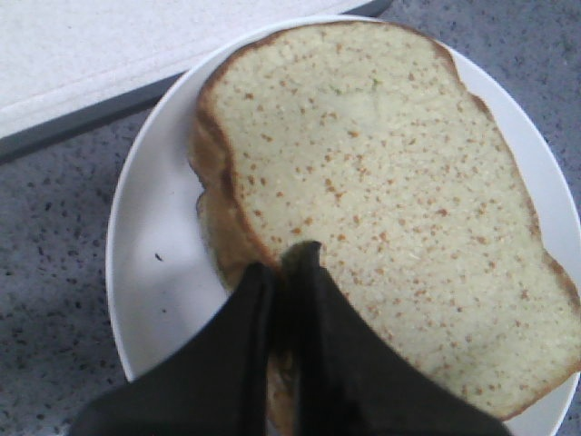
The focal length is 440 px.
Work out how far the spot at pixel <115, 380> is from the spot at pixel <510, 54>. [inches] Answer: 8.9 inches
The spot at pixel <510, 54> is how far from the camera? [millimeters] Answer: 224 millimeters
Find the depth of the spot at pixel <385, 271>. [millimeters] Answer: 131 millimeters
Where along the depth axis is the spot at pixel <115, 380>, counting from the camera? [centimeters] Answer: 14.2 centimeters
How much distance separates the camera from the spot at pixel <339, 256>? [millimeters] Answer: 127 millimeters
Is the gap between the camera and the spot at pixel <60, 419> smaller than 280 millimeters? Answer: yes
